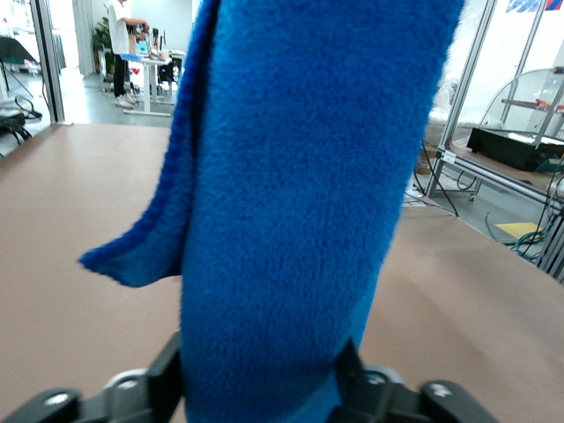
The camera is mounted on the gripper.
Which is further off, the spot at pixel (x=108, y=272) or the spot at pixel (x=416, y=49)?

the spot at pixel (x=108, y=272)

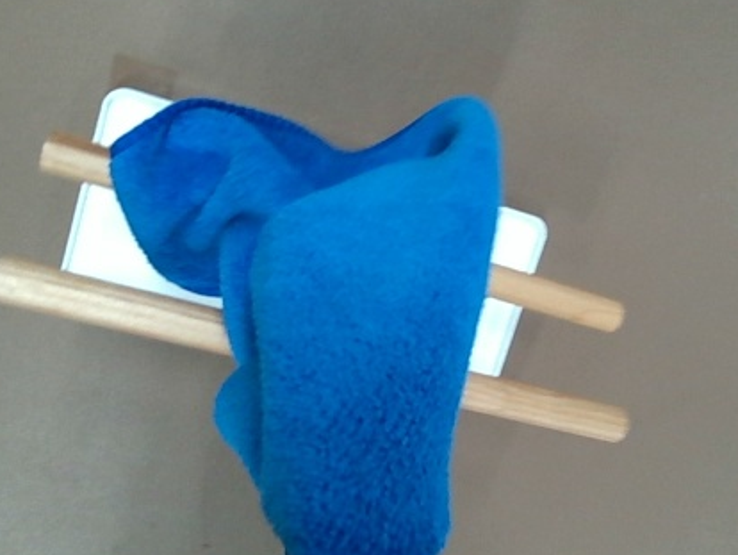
Which is further off, the spot at pixel (x=553, y=375) or the spot at pixel (x=29, y=124)?

the spot at pixel (x=553, y=375)

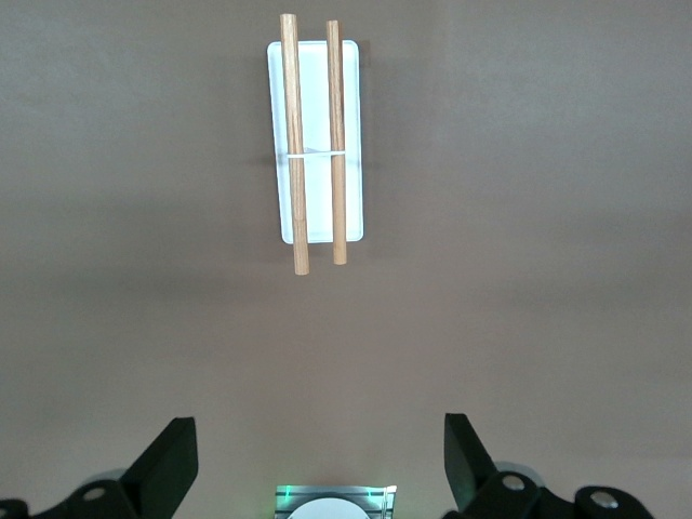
Which is further off, the spot at pixel (x=349, y=394) or the spot at pixel (x=128, y=43)?

the spot at pixel (x=349, y=394)

